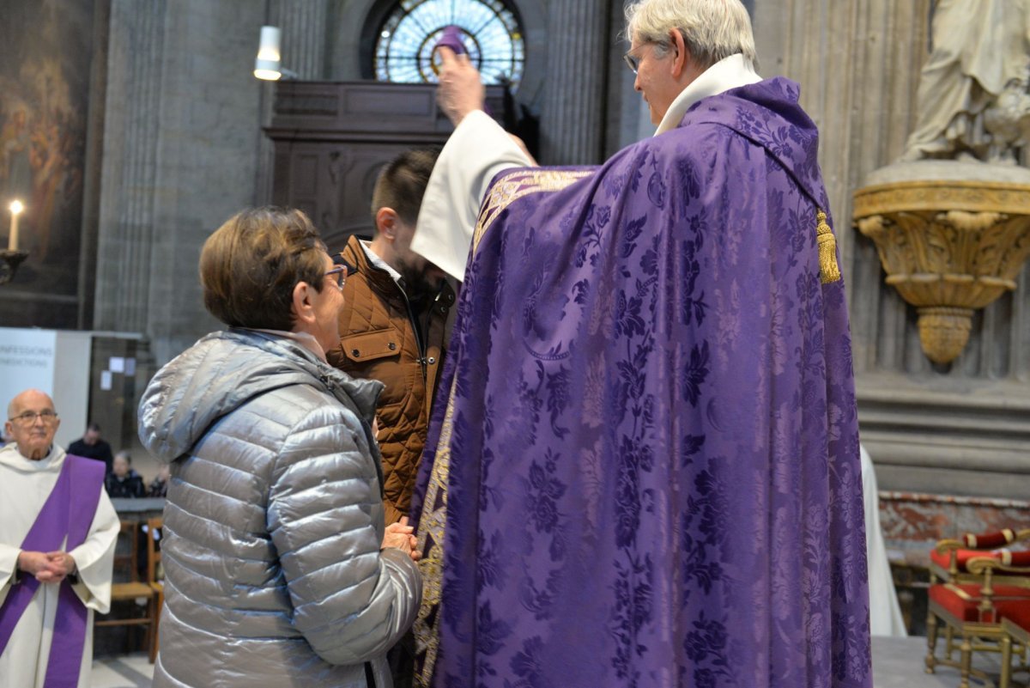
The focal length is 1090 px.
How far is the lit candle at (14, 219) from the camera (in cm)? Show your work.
Endpoints: (17, 199), (15, 251)
Actual span ≈ 35.2 cm
Apparent span = sqrt((17 - 15)^2 + (251 - 199)^2) = 52 px
Distance = focal length * actual span / apparent span = 1090 * 35.2 / 52 = 737.8 cm
